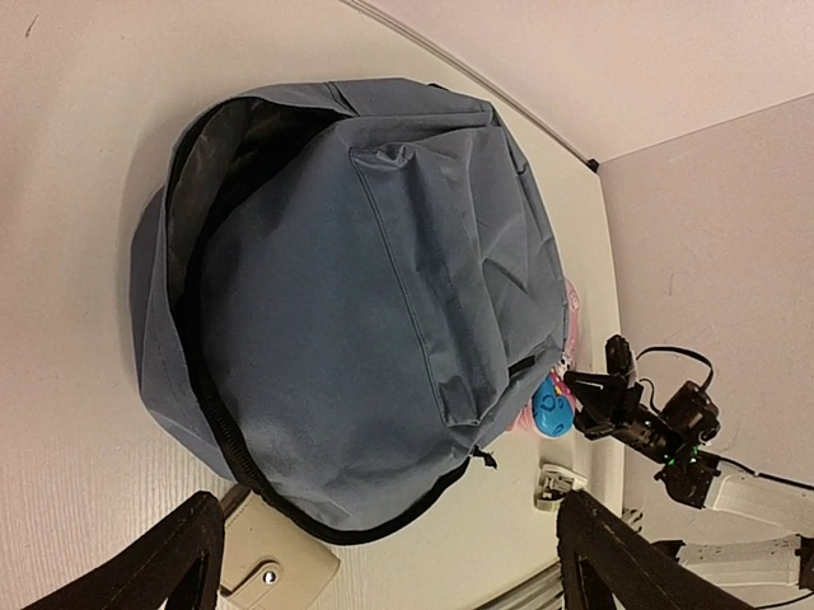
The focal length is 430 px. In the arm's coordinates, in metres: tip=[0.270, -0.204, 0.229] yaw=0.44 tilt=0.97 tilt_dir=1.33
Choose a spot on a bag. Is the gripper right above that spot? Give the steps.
Bag: at (349, 286)
Spot straight below the gripper: (227, 460)
Gap right in the image ≈ 0.088 m
Gap up in the image ≈ 0.101 m
Image right, in the arm's axes = (cos(yaw), sin(yaw)) = (cos(0.44), sin(0.44)) = (0.905, 0.426)
Image up, in the arm's axes = (-sin(yaw), cos(yaw)) = (-0.426, 0.905)
Move = gap right × image right + gap up × image up = 0.088 × (0.905, 0.426) + 0.101 × (-0.426, 0.905) = (0.037, 0.129) m
Target = tip + move = (0.270, -0.204) + (0.037, 0.129) = (0.307, -0.075) m
Distance to move = √(0.037² + 0.129²) = 0.134 m
Lined up (within 0.02 m)? 0.134 ≥ 0.02, so no
